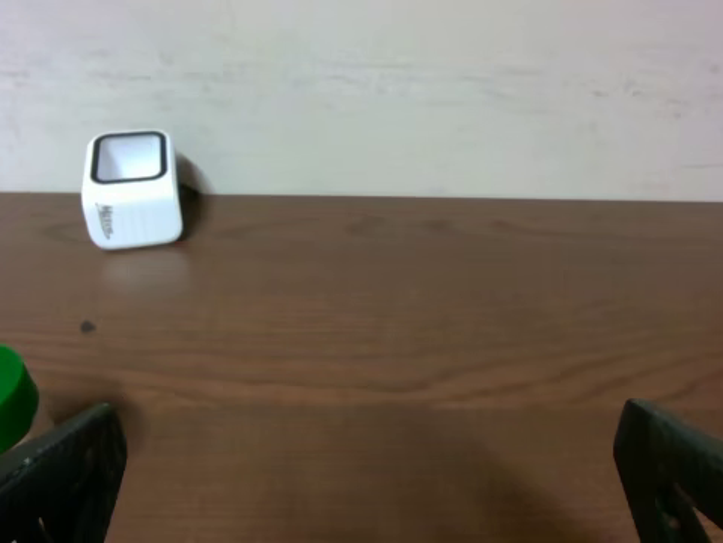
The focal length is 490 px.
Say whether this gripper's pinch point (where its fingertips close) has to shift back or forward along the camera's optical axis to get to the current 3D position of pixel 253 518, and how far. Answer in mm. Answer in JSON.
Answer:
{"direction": "forward", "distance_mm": 155}

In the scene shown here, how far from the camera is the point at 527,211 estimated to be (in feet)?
1.90

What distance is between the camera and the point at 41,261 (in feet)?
1.53

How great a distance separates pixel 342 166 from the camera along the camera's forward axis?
0.60 metres

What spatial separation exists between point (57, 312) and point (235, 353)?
0.16m

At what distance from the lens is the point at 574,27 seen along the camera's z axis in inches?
20.27

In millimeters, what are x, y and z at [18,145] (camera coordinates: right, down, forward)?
(-412, -151, 583)

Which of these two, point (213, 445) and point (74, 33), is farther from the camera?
point (74, 33)

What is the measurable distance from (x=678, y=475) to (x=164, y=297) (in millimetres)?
404

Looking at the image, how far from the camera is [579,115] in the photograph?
562 millimetres

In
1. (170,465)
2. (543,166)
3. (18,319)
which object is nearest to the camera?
(170,465)

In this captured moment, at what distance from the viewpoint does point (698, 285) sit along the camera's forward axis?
0.45 m

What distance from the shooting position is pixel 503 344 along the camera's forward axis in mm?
372

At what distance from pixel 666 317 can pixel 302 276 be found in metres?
0.31

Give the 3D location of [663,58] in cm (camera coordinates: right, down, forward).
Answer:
(33.2, -23.4, 53.0)

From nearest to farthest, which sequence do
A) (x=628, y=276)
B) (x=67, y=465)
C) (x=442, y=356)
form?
(x=67, y=465) < (x=442, y=356) < (x=628, y=276)

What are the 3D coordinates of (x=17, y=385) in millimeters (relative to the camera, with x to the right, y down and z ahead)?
(-153, 51, 216)

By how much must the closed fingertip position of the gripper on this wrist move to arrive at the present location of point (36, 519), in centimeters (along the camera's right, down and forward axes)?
(-4.6, 0.1, -2.6)

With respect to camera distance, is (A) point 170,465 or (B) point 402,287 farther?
(B) point 402,287

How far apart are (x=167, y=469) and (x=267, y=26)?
0.44m

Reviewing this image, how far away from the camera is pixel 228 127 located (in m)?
0.57

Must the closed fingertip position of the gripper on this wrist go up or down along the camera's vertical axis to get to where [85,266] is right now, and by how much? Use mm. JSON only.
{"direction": "up", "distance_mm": 40}

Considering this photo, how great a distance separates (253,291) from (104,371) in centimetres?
13.3

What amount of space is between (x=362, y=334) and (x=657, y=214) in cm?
42.2

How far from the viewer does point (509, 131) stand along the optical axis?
57.3 cm

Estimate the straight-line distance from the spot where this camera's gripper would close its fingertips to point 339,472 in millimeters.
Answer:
195

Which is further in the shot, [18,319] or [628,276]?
[628,276]
